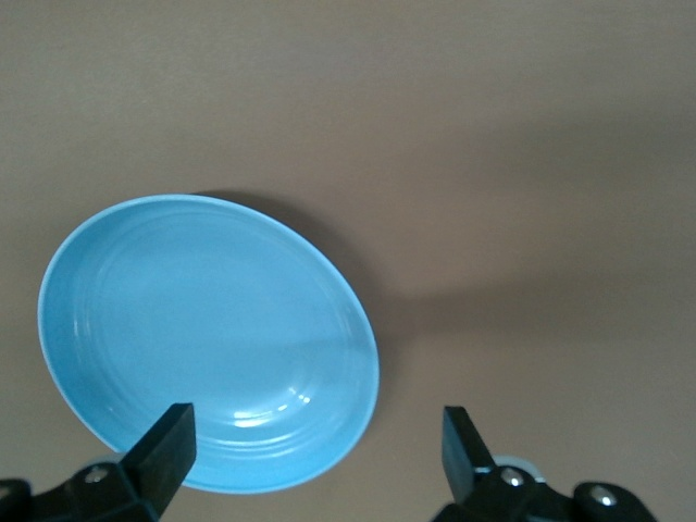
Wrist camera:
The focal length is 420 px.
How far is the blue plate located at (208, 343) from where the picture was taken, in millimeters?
259 mm
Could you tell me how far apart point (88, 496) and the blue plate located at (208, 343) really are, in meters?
0.164 m
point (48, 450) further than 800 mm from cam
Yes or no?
no
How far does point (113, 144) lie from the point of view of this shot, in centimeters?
22.7 cm
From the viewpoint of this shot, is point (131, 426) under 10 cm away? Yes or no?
no
